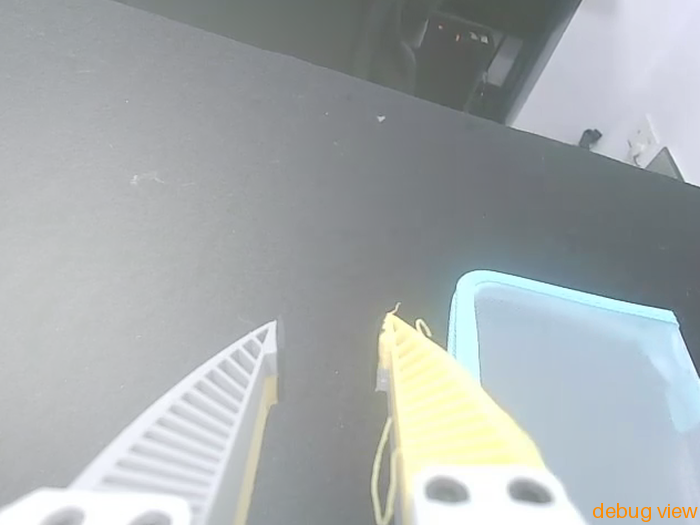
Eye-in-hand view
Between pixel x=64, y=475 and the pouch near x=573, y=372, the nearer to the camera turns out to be pixel x=64, y=475.
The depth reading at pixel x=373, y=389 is 9.2 inches.
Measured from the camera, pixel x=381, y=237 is 12.0 inches away.
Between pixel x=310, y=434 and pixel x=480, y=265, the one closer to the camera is pixel x=310, y=434.
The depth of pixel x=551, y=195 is 14.8 inches.
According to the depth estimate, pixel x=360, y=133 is 14.7 inches from the camera.
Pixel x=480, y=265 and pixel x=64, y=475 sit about 9.2 inches from each other.
